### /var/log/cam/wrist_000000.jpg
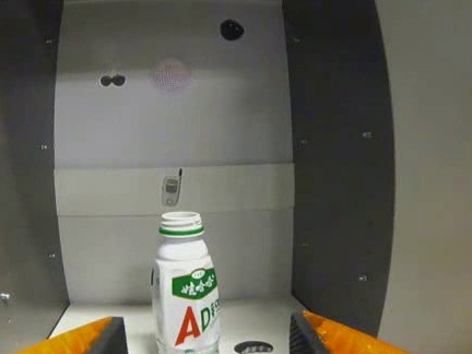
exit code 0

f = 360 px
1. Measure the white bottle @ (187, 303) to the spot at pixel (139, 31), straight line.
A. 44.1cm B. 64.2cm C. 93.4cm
A
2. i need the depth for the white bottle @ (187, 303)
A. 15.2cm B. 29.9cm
B
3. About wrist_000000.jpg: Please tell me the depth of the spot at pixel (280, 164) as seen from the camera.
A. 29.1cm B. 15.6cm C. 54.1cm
C
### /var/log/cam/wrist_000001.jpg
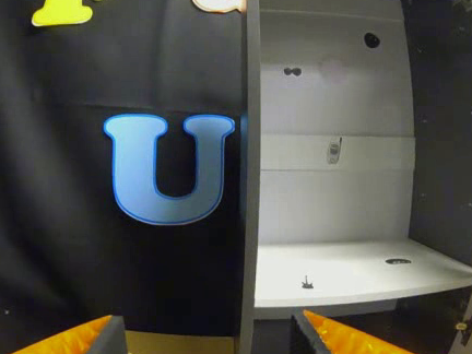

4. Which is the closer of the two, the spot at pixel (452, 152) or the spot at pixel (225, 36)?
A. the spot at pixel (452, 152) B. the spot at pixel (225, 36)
A
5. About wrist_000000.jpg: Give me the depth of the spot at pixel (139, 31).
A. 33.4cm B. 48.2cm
B
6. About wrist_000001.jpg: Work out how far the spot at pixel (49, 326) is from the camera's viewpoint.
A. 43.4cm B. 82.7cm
B
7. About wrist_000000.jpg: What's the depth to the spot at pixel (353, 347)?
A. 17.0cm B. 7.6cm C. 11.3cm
C
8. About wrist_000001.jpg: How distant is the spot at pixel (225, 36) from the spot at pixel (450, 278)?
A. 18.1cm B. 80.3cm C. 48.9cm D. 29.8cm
B
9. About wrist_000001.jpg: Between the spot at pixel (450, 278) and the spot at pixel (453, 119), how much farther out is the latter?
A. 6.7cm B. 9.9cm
B
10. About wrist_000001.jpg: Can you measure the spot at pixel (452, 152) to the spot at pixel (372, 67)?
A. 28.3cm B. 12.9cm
A
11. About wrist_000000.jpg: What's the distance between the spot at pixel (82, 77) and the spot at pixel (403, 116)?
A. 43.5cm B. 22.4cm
A
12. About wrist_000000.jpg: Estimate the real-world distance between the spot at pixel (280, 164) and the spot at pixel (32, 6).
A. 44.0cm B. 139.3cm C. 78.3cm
A
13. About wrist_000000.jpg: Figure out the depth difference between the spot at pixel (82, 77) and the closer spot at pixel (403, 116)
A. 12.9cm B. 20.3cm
B
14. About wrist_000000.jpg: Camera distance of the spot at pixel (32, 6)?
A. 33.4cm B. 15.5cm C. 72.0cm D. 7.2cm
A
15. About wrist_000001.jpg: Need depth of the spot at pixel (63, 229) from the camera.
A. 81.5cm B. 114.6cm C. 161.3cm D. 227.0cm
A
